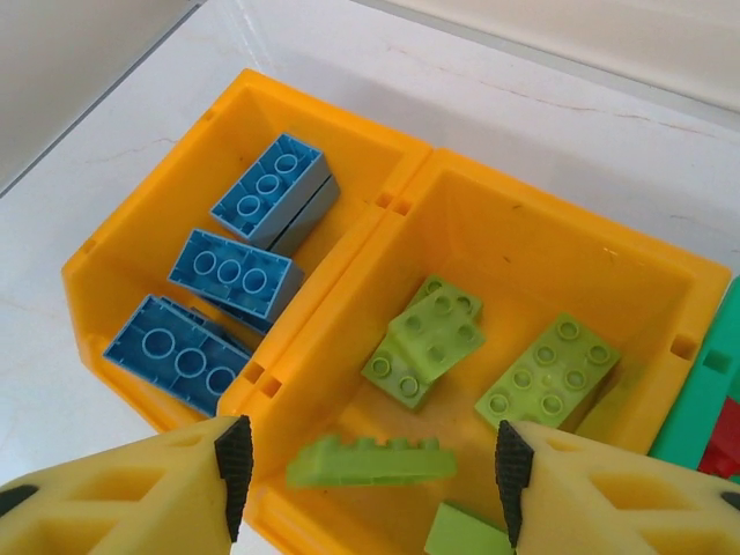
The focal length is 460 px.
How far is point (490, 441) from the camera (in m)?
0.215
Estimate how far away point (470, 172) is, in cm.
18.9
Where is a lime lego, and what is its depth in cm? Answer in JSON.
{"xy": [370, 459], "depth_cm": 18.7}
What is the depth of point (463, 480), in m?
0.211
